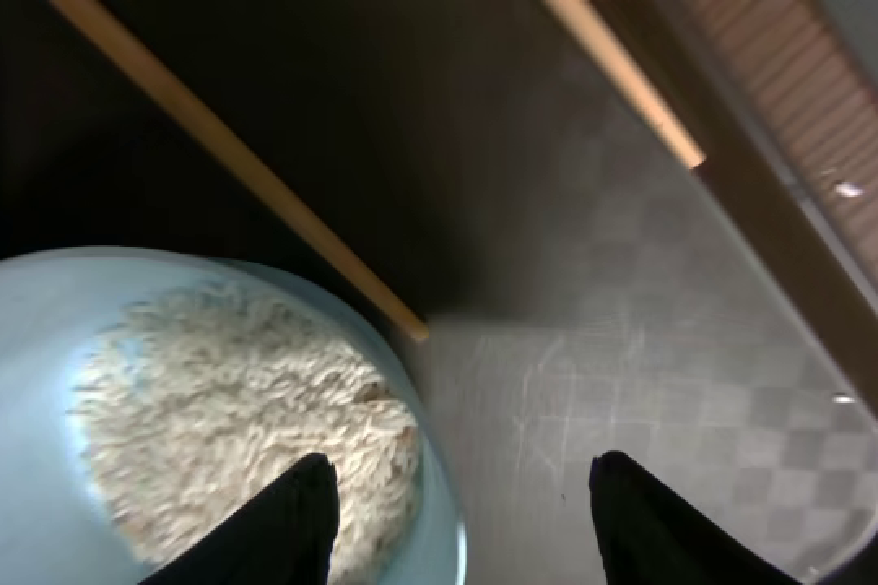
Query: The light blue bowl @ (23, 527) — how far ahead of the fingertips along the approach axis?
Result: roughly 1.7 cm
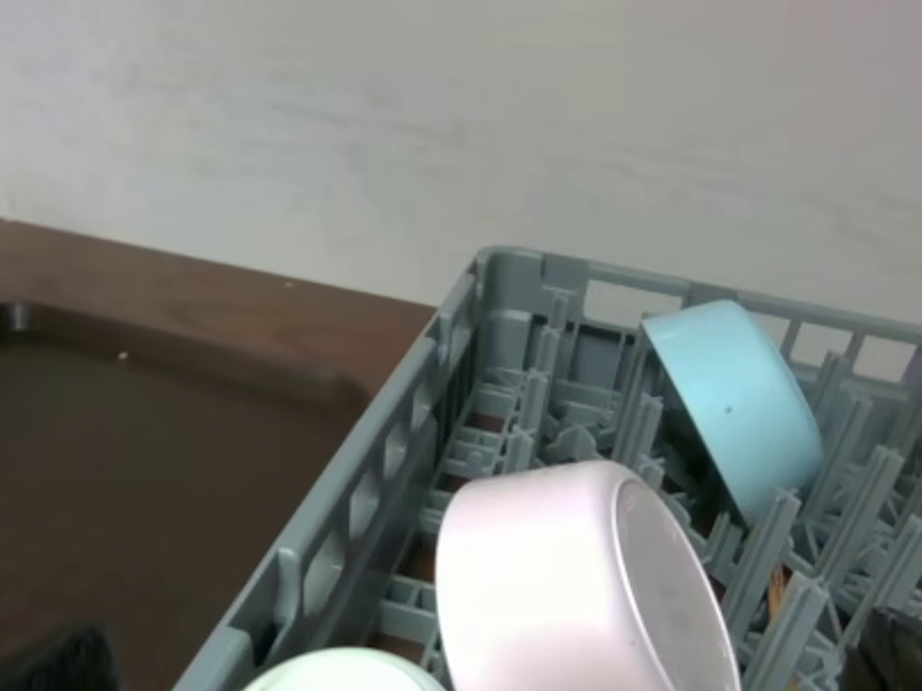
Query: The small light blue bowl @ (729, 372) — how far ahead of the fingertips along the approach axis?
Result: roughly 23.9 cm
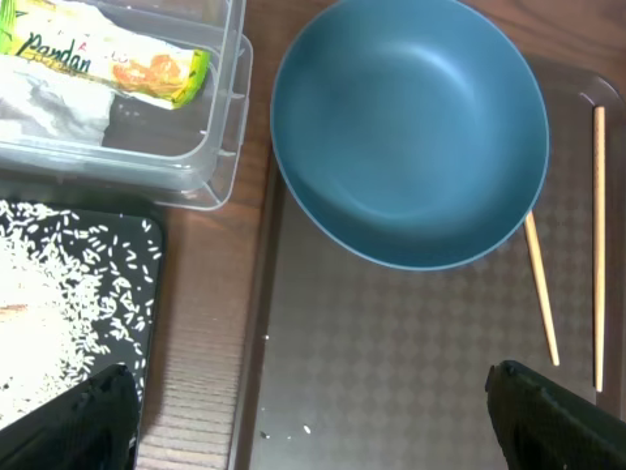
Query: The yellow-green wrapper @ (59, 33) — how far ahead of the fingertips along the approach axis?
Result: roughly 24.7 cm
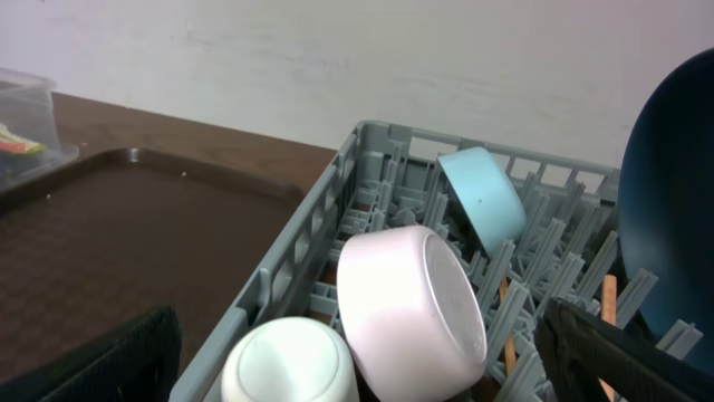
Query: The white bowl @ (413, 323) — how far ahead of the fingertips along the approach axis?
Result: roughly 7.4 cm
